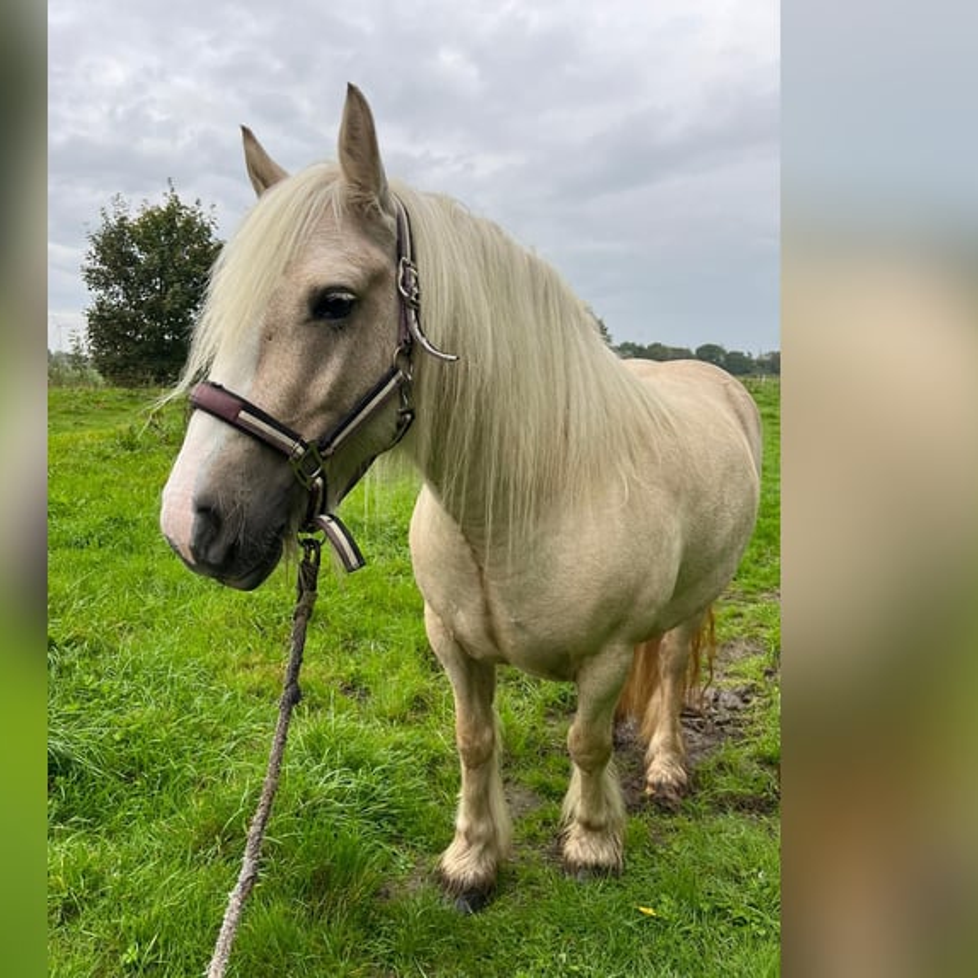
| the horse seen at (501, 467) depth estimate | 1.62 m |
